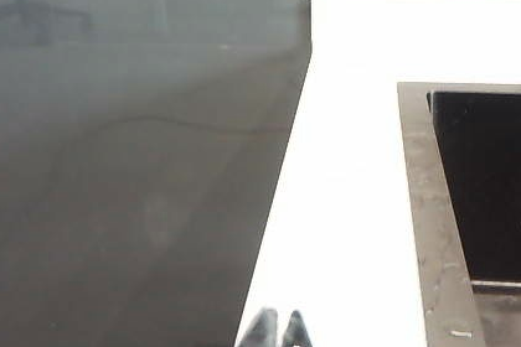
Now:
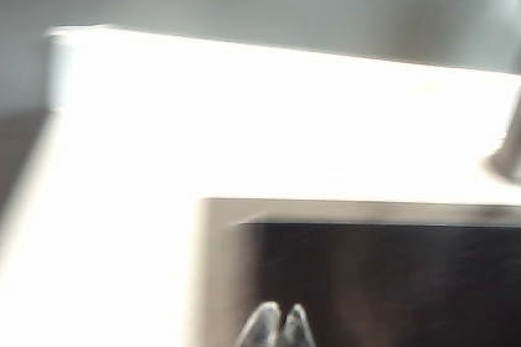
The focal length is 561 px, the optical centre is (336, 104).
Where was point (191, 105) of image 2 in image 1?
[393, 38]
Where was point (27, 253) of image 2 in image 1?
[307, 102]
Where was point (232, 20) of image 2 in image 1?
out of view
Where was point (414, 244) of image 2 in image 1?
out of view
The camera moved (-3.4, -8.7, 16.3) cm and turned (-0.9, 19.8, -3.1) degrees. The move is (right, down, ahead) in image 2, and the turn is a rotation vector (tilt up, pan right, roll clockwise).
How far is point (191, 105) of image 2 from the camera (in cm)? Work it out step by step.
Same point in image 1: (393, 38)
Lens distortion: small
With the camera's turn undone = (393, 38) rotated by (0.9, -19.8, 3.1) degrees = (200, 25)
Shift in y = 25 - 105 = -80 px
Pixels from centre = 25 - 104 = -79 px
Depth = (focal length * move down - pixels from centre * move ahead) / shift = (561 * (-8.7) - (-79) * 16.3) / (-80) = (-4880.7 - (-1287.7)) / (-80) = -3593 / (-80) = 44.9 cm
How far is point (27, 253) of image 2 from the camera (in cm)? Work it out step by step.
Same point in image 1: (307, 102)
Lens distortion: small
With the camera's turn undone = (307, 102) rotated by (0.9, -19.8, 3.1) degrees = (101, 85)
Shift in y = 85 - 253 = -168 px
Pixels from centre = 85 - 104 = -19 px
Depth = (focal length * move down - pixels from centre * move ahead) / shift = (561 * (-8.7) - (-19) * 16.3) / (-168) = (-4880.7 - (-309.7)) / (-168) = -4571 / (-168) = 27.2 cm
